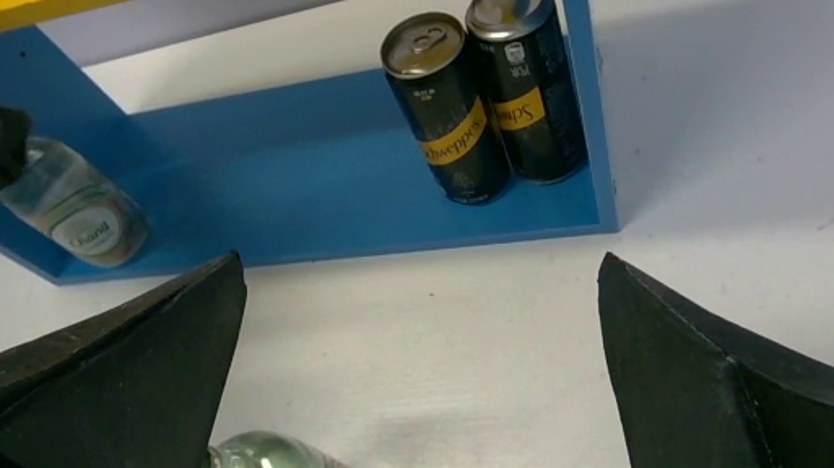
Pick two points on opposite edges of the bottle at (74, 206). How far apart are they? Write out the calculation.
Real size ≈ 6.6 cm
Opposite edges: (52, 240), (98, 173)
Size in the image = √((98 - 52)² + (240 - 173)²) = 81 px
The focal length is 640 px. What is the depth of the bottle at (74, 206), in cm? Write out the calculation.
Distance = focal length × real size / size in the image = 640 × 6.6 / 81 = 52.1 cm
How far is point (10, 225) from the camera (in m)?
0.538
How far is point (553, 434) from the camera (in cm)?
38.9
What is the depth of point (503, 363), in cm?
42.3
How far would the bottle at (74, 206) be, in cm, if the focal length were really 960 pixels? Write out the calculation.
Distance = focal length × real size / size in the image = 960 × 6.6 / 81 = 78.2 cm
